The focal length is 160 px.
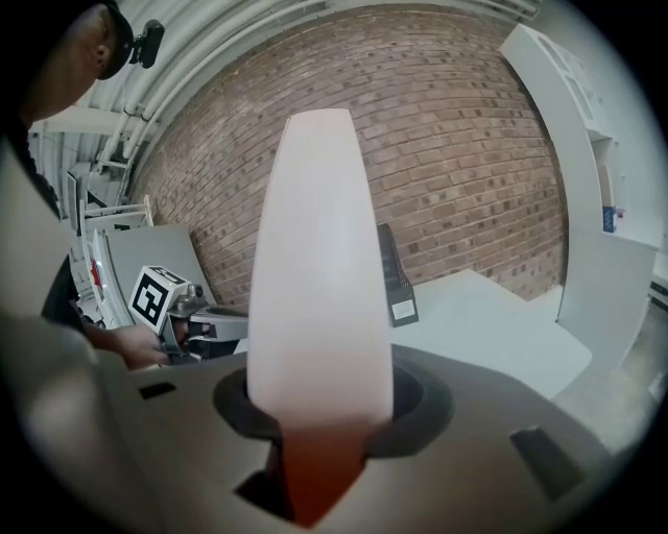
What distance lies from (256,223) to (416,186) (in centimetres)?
76.8

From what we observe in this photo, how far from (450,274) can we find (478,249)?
0.606 ft

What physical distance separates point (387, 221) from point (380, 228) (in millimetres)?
72

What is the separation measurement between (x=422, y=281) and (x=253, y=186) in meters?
0.938

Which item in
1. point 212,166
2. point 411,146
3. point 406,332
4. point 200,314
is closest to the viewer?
point 200,314

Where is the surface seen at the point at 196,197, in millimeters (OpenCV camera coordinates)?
(-871, -431, 770)

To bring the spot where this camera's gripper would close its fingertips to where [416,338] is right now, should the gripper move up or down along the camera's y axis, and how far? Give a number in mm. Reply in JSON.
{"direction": "down", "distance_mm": 155}

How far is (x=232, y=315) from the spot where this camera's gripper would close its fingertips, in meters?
0.187

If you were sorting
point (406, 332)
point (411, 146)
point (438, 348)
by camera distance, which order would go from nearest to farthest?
point (438, 348)
point (406, 332)
point (411, 146)

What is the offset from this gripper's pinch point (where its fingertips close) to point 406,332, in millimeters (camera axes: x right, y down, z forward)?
(228, 151, 327)

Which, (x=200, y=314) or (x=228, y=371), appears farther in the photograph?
(x=200, y=314)

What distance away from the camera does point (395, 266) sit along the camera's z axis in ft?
2.004

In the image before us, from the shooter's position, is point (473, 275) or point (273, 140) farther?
point (273, 140)

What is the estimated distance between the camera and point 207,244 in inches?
33.18

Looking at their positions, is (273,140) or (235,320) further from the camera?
(273,140)

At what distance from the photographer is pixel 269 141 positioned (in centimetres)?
61.7

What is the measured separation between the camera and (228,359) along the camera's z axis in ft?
0.236

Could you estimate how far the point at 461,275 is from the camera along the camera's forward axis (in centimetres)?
57.7

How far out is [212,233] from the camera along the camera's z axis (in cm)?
81.2

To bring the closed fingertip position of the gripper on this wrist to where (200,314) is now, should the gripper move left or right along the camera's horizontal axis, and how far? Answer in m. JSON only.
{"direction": "left", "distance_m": 0.173}

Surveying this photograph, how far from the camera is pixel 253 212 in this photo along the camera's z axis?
730 millimetres

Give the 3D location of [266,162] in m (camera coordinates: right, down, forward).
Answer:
(-0.323, -0.498, 0.649)

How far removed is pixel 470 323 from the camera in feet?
1.130

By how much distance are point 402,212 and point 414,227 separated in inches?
3.38

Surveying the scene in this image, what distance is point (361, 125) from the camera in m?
0.538

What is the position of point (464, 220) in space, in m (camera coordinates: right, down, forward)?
(0.576, -0.197, 0.563)

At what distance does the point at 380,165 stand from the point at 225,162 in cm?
81.0
